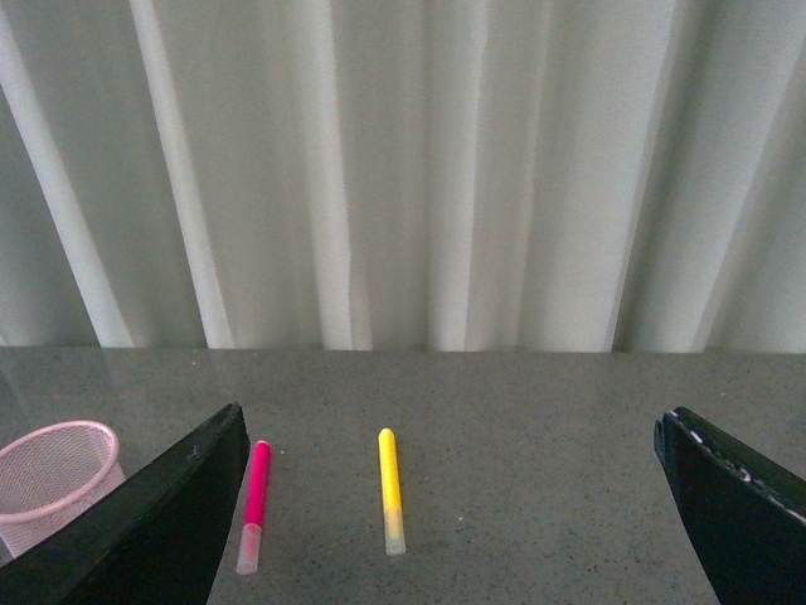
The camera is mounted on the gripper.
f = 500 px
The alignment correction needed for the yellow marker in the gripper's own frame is 0.8 inches to the left and 11.4 inches down.
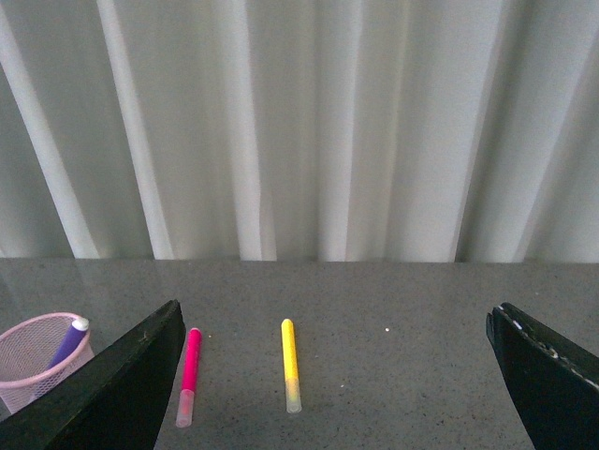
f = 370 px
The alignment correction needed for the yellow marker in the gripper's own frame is 0.8 inches to the left and 11.4 inches down.
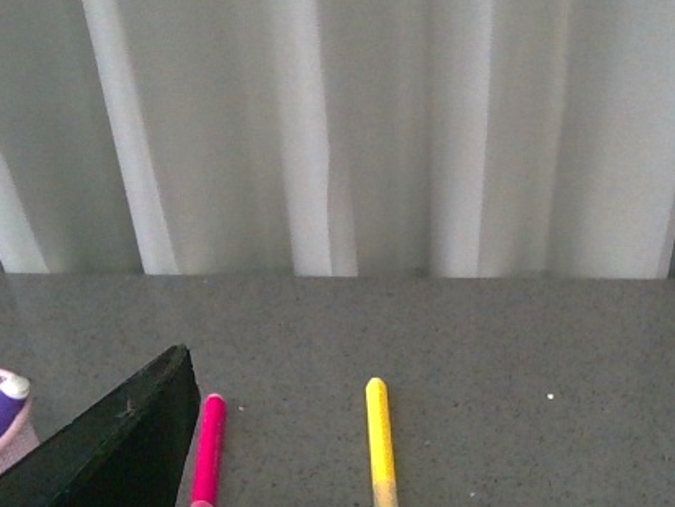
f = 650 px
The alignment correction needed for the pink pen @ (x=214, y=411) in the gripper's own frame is 5.7 inches to the left and 11.4 inches down.
